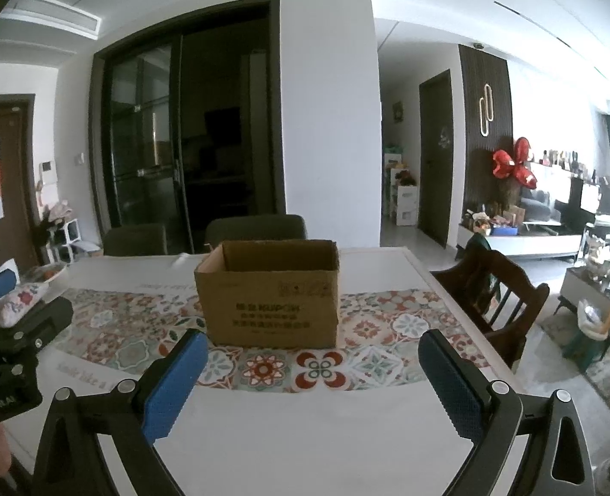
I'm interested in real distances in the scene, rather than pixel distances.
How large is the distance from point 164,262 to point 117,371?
54.3 cm

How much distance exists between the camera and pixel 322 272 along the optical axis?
37.4cm

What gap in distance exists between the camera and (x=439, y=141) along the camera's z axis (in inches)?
107.60

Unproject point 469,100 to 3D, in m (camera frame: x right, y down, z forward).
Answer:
(1.596, -1.468, 1.920)

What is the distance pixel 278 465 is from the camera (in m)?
0.23

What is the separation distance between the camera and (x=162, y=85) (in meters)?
1.41

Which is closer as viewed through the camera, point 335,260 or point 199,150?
point 335,260

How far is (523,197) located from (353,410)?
3.05m

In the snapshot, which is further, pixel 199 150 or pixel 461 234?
pixel 461 234

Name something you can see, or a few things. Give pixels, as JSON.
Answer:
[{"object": "wooden chair", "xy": [498, 295]}]

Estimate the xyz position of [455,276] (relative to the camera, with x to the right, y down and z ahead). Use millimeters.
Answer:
(477, 88, 737)

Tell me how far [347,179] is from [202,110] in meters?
1.09

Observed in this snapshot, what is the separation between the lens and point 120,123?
58.70 inches

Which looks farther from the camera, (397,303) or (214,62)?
(214,62)

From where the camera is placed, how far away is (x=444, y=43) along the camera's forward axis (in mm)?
1793

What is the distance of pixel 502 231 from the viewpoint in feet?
6.43

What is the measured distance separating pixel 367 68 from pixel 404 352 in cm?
156.3

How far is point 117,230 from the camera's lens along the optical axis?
3.074ft
